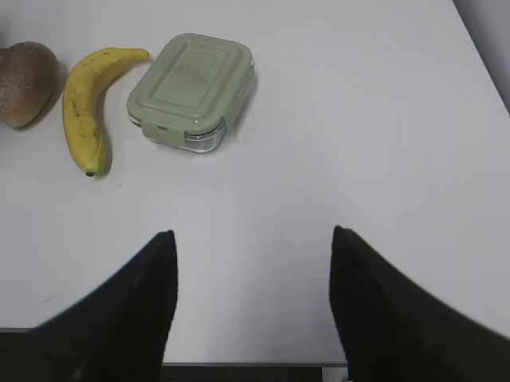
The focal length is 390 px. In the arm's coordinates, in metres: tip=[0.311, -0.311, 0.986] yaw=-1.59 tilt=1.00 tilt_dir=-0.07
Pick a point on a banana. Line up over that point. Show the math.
Banana: pixel (96, 71)
Spot straight below the gripper: (228, 363)
Gap right in the image ≈ -0.158 m
Gap up in the image ≈ 0.312 m
Image right, in the arm's axes = (cos(yaw), sin(yaw)) = (cos(-1.59), sin(-1.59)) = (-0.019, -1.000)
Image up, in the arm's axes = (-sin(yaw), cos(yaw)) = (1.000, -0.019)
Move = gap right × image right + gap up × image up = -0.158 × (-0.019, -1.000) + 0.312 × (1.000, -0.019) = (0.315, 0.152) m
Goal = tip + move = (0.311, -0.311) + (0.315, 0.152) = (0.626, -0.159) m
Length of the move = √(0.315² + 0.152²) = 0.350 m
Lined up before the move (within 0.02 m)? 0.350 ≥ 0.02, so no
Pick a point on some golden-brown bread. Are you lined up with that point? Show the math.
Golden-brown bread: pixel (29, 65)
Spot straight below the gripper: (228, 363)
Gap right in the image ≈ -0.222 m
Gap up in the image ≈ 0.296 m
Image right, in the arm's axes = (cos(yaw), sin(yaw)) = (cos(-1.59), sin(-1.59)) = (-0.019, -1.000)
Image up, in the arm's axes = (-sin(yaw), cos(yaw)) = (1.000, -0.019)
Move = gap right × image right + gap up × image up = -0.222 × (-0.019, -1.000) + 0.296 × (1.000, -0.019) = (0.300, 0.216) m
Goal = tip + move = (0.311, -0.311) + (0.300, 0.216) = (0.611, -0.095) m
Length of the move = √(0.300² + 0.216²) = 0.370 m
Lined up (within 0.02 m)? 0.370 ≥ 0.02, so no
